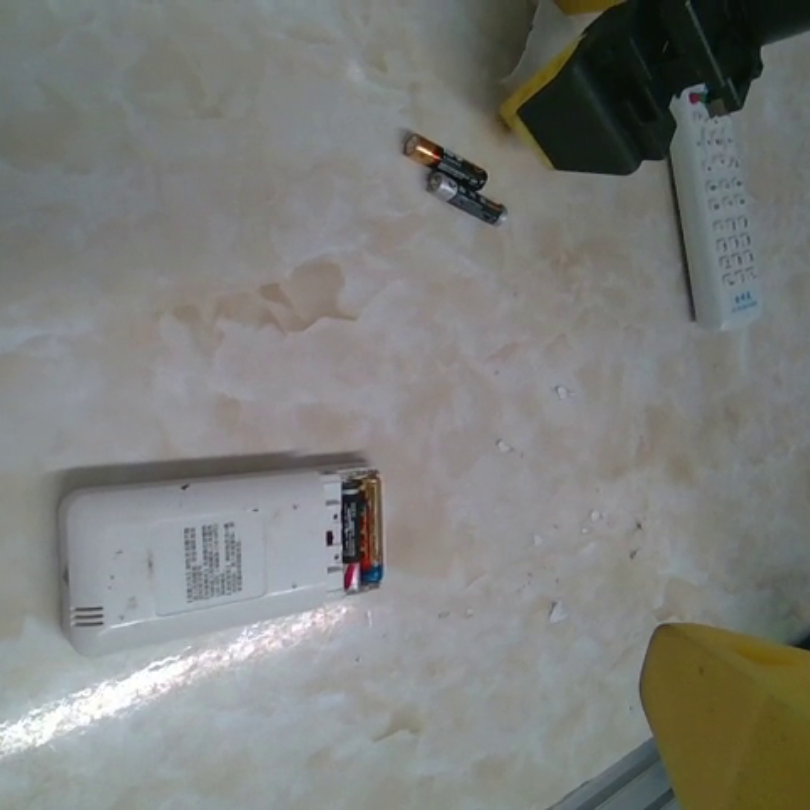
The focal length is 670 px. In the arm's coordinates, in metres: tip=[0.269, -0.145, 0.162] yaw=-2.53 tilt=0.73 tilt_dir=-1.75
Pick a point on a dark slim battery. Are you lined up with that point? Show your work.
Dark slim battery: pixel (444, 186)
Where the gripper would land if it went straight down: (80, 532)
Offset right in the picture ≈ 0.156 m
Offset up in the picture ≈ 0.140 m
Picture right, in the arm's axes = (cos(yaw), sin(yaw)) = (cos(-2.53), sin(-2.53)) = (-0.819, -0.574)
Picture up, in the arm's axes = (-sin(yaw), cos(yaw)) = (0.574, -0.819)
Move = offset right × picture right + offset up × picture up = 0.156 × (-0.819, -0.574) + 0.140 × (0.574, -0.819) = (-0.047, -0.204) m
Target = tip + move = (0.269, -0.145) + (-0.047, -0.204) = (0.222, -0.349) m
Distance to move = √((-0.047)² + (-0.204)²) = 0.209 m
Lined up (within 0.02 m)? 0.209 ≥ 0.02, so no
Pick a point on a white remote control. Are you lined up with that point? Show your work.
White remote control: pixel (707, 169)
Where the gripper would land if it went straight down: (80, 532)
Offset right in the picture ≈ 0.348 m
Offset up in the picture ≈ 0.185 m
Picture right, in the arm's axes = (cos(yaw), sin(yaw)) = (cos(-2.53), sin(-2.53)) = (-0.819, -0.574)
Picture up, in the arm's axes = (-sin(yaw), cos(yaw)) = (0.574, -0.819)
Move = offset right × picture right + offset up × picture up = 0.348 × (-0.819, -0.574) + 0.185 × (0.574, -0.819) = (-0.179, -0.351) m
Target = tip + move = (0.269, -0.145) + (-0.179, -0.351) = (0.090, -0.496) m
Distance to move = √((-0.179)² + (-0.351)²) = 0.394 m
Lined up (within 0.02 m)? 0.394 ≥ 0.02, so no
